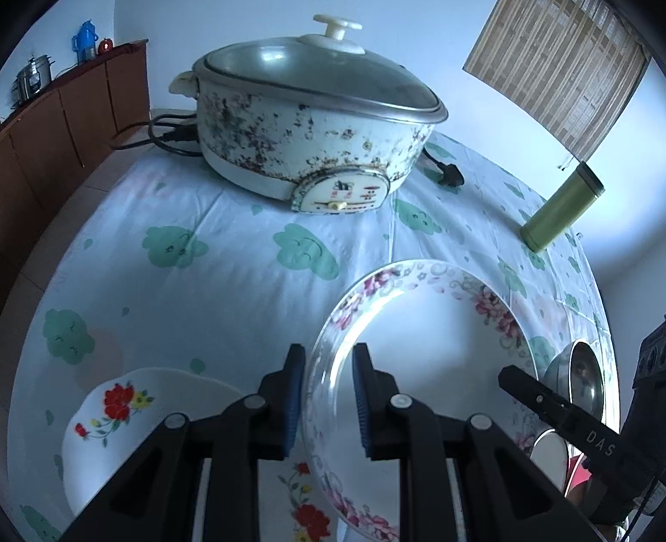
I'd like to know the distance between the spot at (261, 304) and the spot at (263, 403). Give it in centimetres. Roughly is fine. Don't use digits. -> Thirteen centimetres.
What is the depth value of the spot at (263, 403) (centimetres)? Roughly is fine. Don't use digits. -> Seven centimetres.
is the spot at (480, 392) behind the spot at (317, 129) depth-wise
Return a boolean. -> False
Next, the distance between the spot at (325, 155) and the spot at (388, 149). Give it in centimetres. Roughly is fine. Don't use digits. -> Six centimetres.
